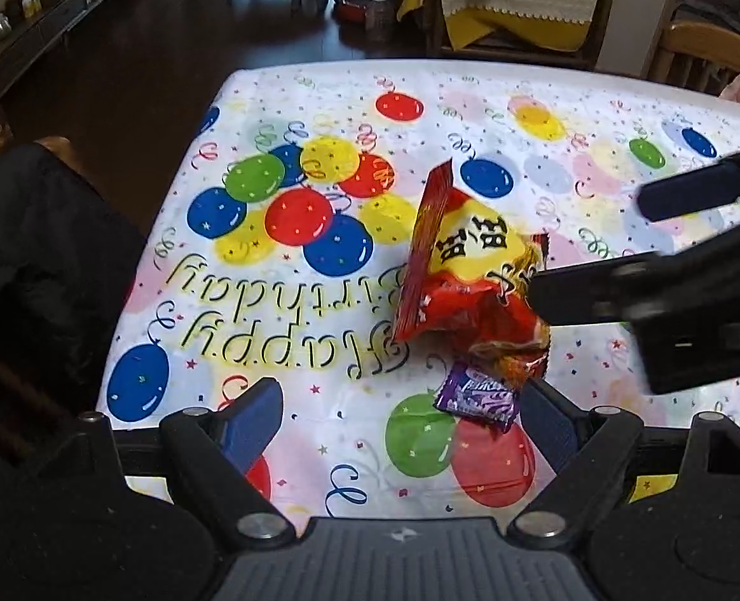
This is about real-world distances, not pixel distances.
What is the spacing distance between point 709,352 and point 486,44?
6.766 feet

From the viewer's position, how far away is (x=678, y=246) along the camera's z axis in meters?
0.299

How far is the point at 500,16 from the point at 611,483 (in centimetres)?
200.9

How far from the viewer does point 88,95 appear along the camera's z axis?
1751mm

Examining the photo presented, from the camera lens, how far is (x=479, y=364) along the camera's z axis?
0.778ft

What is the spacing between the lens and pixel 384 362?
0.242 m

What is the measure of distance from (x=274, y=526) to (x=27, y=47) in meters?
2.686

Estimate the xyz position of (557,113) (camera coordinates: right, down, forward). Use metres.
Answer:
(0.174, -0.174, 0.396)

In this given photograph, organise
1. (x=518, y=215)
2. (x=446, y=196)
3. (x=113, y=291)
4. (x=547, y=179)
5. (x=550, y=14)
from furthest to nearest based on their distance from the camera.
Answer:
(x=550, y=14) > (x=113, y=291) > (x=547, y=179) > (x=518, y=215) > (x=446, y=196)

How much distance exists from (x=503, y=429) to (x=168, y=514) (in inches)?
7.26

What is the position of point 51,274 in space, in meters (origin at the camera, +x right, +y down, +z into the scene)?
(-0.259, -0.016, 0.323)

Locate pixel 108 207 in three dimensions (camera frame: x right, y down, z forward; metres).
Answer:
(-0.262, -0.088, 0.417)

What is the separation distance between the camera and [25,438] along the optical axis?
0.334 meters

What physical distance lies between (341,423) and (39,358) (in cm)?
29.5

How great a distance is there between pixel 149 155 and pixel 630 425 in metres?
1.703

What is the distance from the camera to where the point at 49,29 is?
6.009 ft

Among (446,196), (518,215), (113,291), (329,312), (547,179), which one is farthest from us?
(113,291)

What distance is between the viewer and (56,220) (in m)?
0.342

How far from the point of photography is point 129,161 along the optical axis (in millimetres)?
1469

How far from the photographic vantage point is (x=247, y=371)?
236mm

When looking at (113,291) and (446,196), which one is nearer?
(446,196)

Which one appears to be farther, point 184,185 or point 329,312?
point 184,185

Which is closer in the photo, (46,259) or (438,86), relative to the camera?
(46,259)
